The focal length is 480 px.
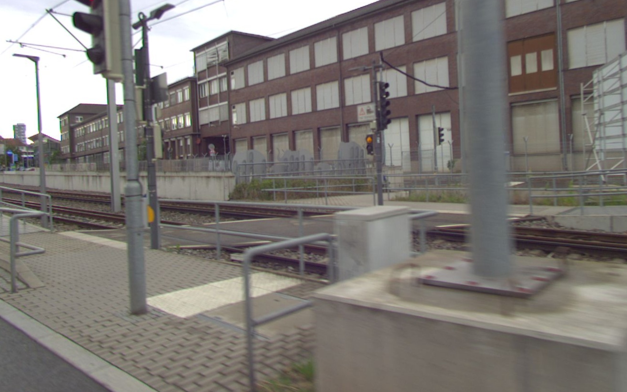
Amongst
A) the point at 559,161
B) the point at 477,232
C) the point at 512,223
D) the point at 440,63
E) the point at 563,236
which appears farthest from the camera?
the point at 440,63

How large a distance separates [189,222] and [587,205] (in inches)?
437

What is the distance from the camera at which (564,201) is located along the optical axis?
43.5 ft

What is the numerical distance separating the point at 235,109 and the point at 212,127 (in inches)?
312

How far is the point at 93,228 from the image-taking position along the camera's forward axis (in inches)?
526

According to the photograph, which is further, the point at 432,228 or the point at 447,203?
the point at 447,203

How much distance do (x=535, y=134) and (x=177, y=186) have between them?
25046 millimetres

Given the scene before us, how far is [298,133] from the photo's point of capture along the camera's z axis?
5192 cm

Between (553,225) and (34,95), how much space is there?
13.4m

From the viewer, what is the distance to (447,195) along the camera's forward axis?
15.8m

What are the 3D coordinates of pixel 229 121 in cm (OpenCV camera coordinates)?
(-1088, -938, 6127)

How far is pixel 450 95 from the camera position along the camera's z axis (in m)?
37.7

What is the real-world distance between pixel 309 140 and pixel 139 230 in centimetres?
3968

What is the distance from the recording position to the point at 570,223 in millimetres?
10980

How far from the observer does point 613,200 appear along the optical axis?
12.5 m

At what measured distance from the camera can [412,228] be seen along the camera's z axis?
10451mm

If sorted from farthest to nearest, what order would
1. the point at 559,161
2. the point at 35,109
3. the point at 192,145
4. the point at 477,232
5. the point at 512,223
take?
the point at 192,145, the point at 559,161, the point at 35,109, the point at 512,223, the point at 477,232

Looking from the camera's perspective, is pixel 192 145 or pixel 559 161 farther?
pixel 192 145

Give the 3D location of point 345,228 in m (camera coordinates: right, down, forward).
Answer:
(0.71, 0.71, 10.71)

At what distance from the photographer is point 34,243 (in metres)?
9.96

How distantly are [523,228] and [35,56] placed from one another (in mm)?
12946

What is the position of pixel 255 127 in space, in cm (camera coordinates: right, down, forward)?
(-702, -804, 5713)
